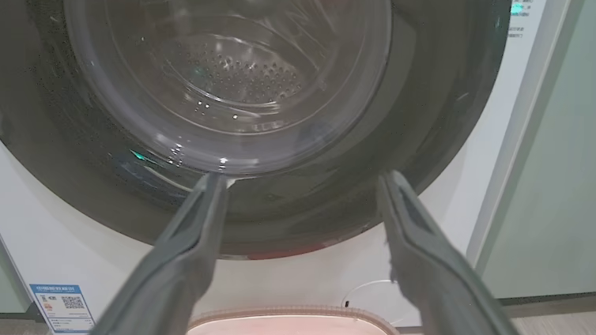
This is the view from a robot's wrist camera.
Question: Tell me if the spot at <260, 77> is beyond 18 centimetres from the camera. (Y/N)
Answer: Y

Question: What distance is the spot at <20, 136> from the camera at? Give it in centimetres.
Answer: 38.4 centimetres, roughly.

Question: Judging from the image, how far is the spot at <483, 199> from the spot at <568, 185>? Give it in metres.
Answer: About 0.113 metres.

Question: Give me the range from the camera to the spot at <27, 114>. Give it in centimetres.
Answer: The spot at <27, 114> sits about 37.7 centimetres away.

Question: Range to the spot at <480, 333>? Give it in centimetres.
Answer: About 6.5 centimetres.

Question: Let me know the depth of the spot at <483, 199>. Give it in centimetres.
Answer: Depth: 49.9 centimetres.

